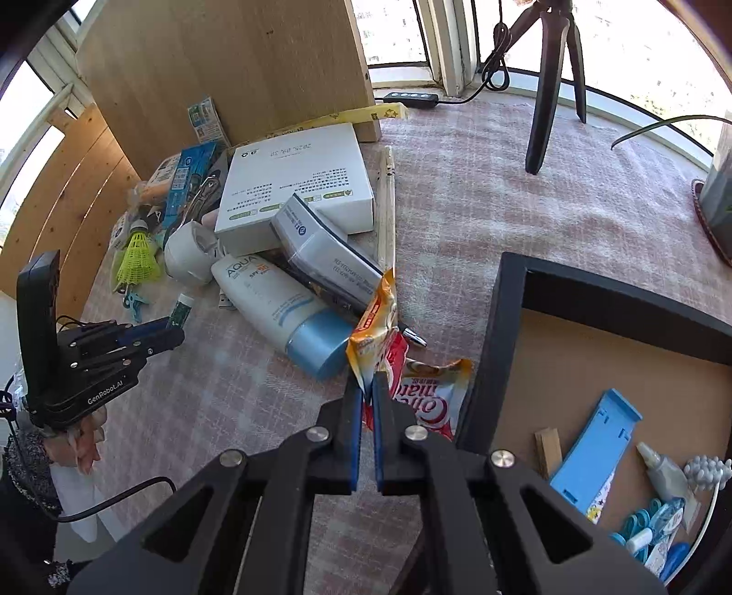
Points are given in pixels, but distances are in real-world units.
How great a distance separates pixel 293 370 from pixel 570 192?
27.0 cm

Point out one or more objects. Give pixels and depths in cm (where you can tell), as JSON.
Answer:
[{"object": "orange snack packet", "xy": [372, 320], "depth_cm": 11.4}, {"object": "red sachet", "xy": [425, 397], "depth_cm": 15.9}, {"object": "black tray", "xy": [512, 320], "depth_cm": 12.0}, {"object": "blue stand", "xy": [594, 447]}]

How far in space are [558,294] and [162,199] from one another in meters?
0.466

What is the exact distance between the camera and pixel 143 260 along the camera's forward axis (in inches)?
9.63

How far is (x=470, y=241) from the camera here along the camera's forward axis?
0.618ft

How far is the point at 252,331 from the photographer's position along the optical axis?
8.36 inches

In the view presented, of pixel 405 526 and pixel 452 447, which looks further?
pixel 405 526

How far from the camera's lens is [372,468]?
0.154 meters

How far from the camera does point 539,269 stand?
125 mm

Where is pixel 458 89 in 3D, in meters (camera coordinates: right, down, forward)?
(0.110, -0.260, 0.254)

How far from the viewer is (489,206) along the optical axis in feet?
0.647

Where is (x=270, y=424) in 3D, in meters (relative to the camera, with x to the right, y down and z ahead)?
(-0.070, 0.086, 0.181)

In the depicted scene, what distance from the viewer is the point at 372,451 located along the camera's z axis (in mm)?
159

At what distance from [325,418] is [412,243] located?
0.489 ft

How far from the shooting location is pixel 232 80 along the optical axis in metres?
0.215

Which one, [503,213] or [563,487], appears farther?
[503,213]

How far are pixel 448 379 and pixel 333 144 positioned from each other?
0.676 feet

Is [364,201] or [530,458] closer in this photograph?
[530,458]
